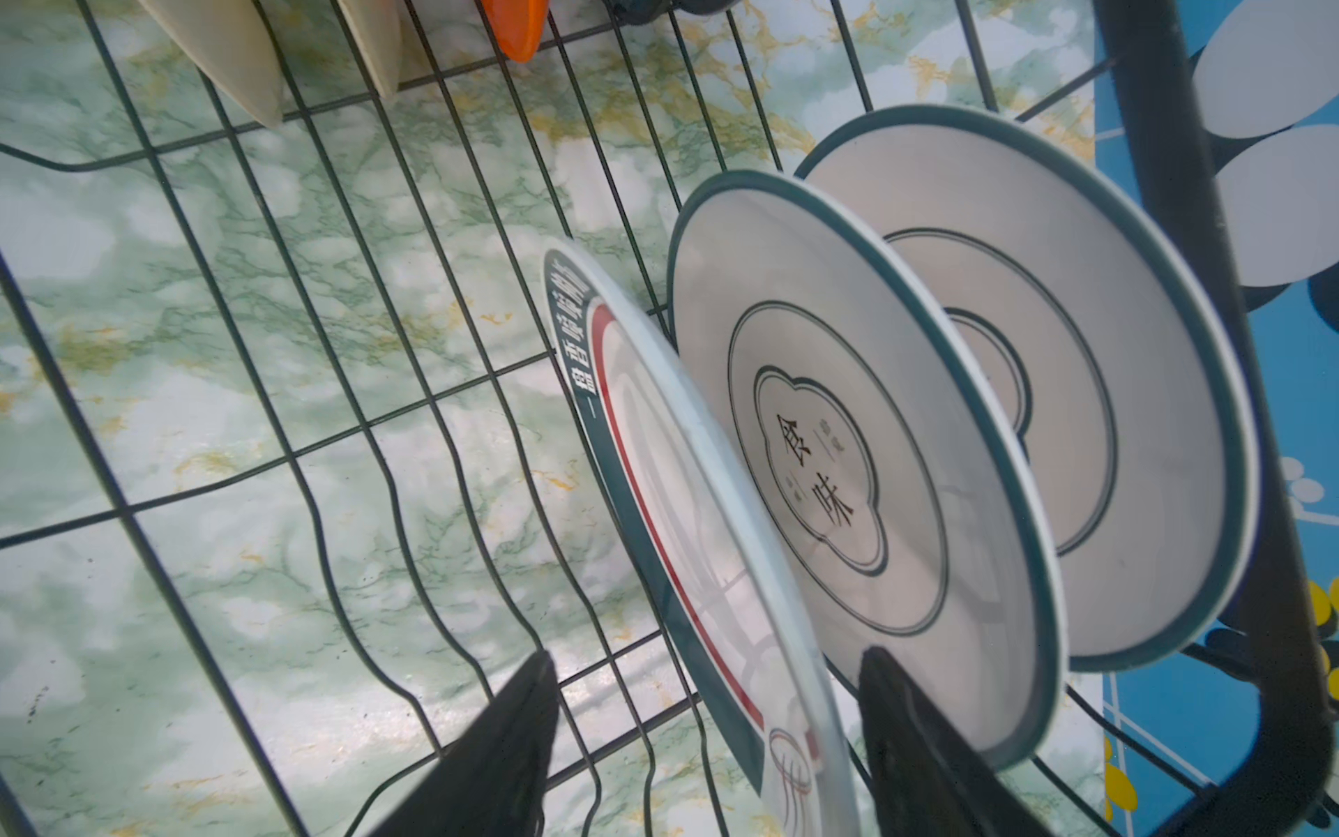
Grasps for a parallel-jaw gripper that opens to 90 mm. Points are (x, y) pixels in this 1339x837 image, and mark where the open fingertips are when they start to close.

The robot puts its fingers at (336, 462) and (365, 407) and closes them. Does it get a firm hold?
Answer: No

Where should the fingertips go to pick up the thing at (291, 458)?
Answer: [[333, 407], [368, 460]]

